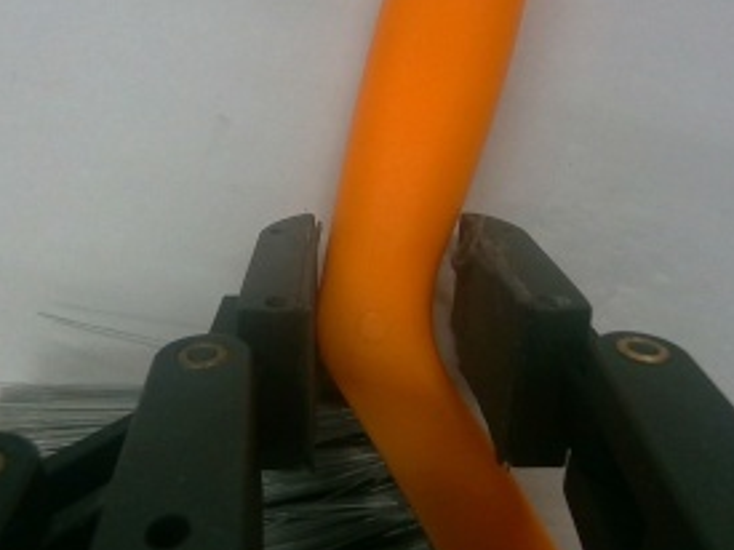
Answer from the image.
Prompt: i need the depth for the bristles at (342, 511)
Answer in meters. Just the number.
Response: 0.104

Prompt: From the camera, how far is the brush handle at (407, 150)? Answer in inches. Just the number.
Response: 3.8

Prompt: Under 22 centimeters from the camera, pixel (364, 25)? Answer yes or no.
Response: yes

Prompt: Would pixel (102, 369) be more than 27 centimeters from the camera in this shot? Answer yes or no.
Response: no

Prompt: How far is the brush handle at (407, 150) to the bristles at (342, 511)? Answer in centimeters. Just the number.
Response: 6.5

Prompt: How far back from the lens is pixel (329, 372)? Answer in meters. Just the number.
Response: 0.097

